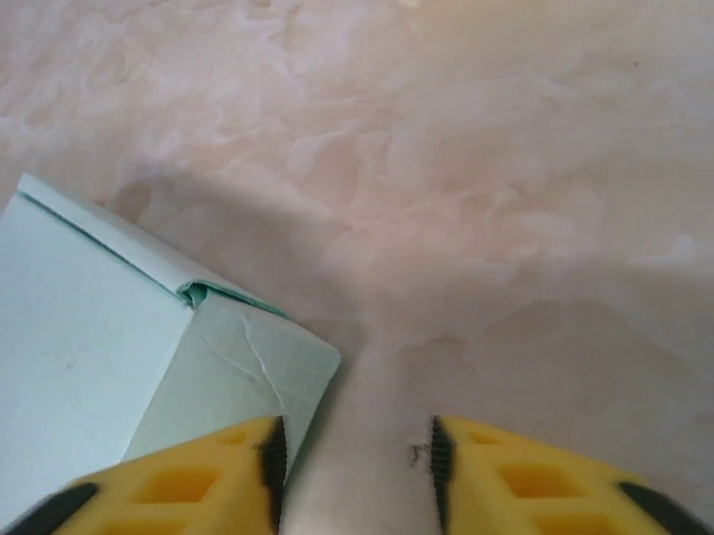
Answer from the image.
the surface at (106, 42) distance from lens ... 23.4 centimetres.
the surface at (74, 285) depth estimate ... 12.2 centimetres.
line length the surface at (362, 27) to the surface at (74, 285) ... 12.7 centimetres.
